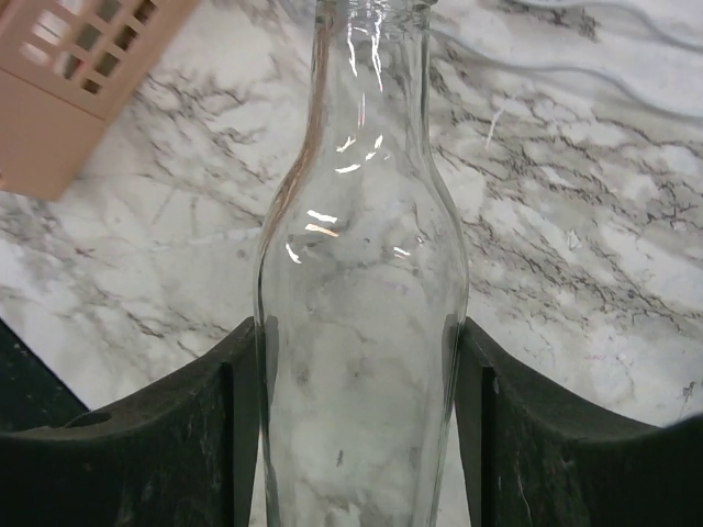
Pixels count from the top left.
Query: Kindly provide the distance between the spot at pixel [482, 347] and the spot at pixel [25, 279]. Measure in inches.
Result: 13.6 in
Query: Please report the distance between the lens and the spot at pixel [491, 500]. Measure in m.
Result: 0.088 m
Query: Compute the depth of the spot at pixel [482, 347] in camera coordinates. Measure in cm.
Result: 11.2 cm
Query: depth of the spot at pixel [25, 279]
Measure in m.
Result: 0.343 m
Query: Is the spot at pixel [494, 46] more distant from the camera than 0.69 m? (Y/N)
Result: N
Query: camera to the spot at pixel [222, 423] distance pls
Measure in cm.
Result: 9.5 cm
